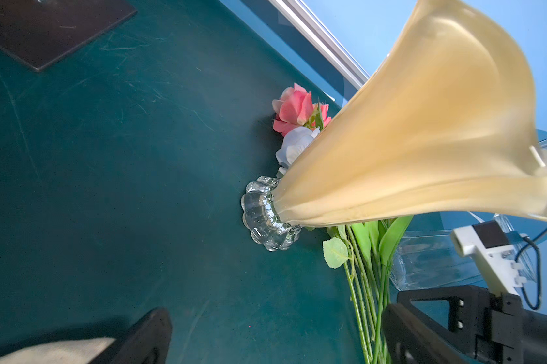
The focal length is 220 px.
measured fingertip distance to the dark base plate at <37, 31>	0.273m
tip-to-rose at <300, 136> offset	0.029m right, 0.007m up and 0.217m forward
